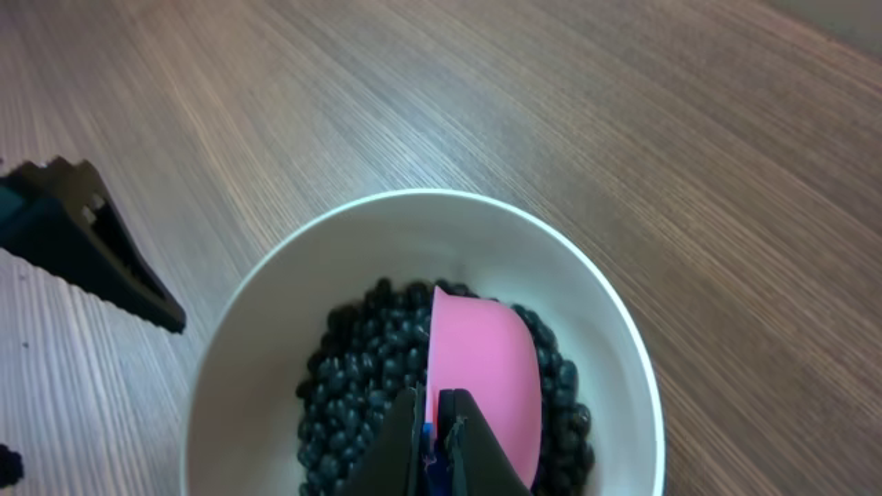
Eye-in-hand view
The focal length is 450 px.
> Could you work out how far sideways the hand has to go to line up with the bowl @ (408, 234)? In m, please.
left 0.013
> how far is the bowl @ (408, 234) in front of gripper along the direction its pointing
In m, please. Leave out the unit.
0.116
